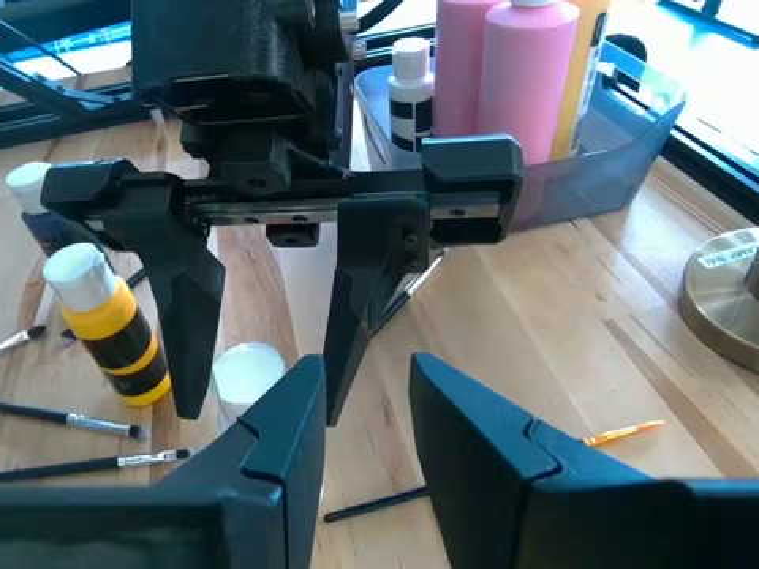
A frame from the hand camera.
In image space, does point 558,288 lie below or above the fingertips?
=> above
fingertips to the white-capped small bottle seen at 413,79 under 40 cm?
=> yes
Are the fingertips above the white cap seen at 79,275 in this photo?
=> no
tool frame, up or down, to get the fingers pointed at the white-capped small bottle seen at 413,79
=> up
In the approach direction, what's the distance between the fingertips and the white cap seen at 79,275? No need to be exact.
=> 12 cm
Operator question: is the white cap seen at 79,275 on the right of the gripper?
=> no
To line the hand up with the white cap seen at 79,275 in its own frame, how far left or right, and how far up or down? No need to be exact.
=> 12 cm left, 2 cm down
